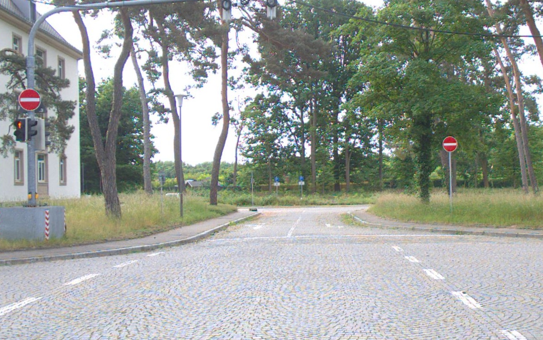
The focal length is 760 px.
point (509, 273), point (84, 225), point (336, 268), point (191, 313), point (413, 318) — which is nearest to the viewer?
point (413, 318)

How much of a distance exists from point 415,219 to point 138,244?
13.5 metres

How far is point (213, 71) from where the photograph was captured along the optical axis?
58520 mm

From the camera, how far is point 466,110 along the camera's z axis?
110 feet

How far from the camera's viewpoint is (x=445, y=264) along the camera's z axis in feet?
47.8

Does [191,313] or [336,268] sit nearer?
[191,313]

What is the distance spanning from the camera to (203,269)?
14.8m

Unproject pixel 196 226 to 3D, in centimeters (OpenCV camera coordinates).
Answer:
(-310, 226, 3201)

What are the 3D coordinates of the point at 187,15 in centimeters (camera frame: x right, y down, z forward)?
(-319, -564, 2958)

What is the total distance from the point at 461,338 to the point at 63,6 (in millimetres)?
18450

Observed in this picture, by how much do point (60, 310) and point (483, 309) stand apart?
543 cm

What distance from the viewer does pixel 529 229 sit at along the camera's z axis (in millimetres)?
25032

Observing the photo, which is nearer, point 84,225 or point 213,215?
point 84,225

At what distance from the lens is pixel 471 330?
788 cm

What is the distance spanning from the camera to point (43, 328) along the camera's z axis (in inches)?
352

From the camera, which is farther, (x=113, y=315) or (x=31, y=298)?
(x=31, y=298)

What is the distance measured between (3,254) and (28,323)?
11.5 m

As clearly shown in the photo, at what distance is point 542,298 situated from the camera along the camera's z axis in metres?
9.91

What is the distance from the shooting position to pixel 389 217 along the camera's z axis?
118ft

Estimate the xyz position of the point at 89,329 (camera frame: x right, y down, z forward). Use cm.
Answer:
(-204, 172, 874)

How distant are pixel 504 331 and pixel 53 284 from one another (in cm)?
802

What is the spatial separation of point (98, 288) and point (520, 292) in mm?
6519

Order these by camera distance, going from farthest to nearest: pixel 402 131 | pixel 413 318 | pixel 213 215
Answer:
pixel 213 215 → pixel 402 131 → pixel 413 318
